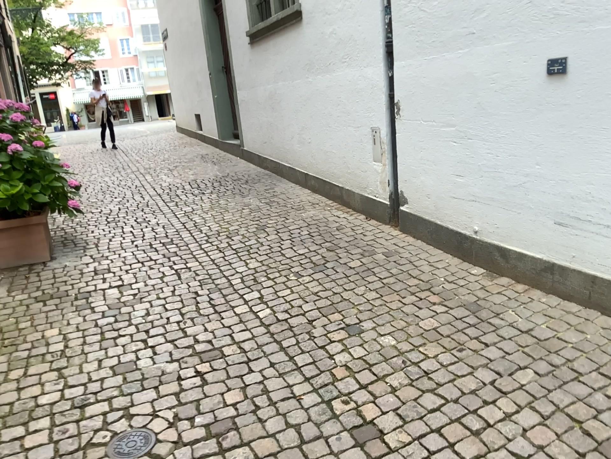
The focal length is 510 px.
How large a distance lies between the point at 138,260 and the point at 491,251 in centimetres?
267

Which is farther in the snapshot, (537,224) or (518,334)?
(537,224)

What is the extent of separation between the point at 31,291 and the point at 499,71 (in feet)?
11.2

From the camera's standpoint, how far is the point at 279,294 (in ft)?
10.7

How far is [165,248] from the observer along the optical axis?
4.32 m

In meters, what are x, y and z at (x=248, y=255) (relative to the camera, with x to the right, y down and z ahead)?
(-0.41, 0.21, 3.99)

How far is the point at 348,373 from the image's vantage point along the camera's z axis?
237 centimetres

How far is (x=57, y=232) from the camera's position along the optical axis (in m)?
4.95

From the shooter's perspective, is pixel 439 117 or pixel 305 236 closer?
pixel 439 117

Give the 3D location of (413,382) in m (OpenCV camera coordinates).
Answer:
(0.50, 0.68, 2.24)

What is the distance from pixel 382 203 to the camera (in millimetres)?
4320

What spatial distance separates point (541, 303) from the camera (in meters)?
2.72

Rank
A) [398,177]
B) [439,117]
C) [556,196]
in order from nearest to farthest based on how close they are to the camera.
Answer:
[556,196]
[439,117]
[398,177]

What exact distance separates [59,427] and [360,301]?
1.69 m

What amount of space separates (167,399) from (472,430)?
4.30 feet

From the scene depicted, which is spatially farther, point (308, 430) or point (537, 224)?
point (537, 224)

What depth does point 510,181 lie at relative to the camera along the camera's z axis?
291 centimetres

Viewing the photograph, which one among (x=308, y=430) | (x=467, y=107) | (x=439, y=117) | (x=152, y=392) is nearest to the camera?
(x=308, y=430)

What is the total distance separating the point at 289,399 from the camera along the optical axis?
7.36ft

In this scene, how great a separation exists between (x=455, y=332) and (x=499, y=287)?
1.90 feet

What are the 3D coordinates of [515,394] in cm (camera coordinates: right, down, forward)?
(88, 68, 208)

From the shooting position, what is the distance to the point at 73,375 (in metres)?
2.52

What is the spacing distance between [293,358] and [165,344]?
747 millimetres
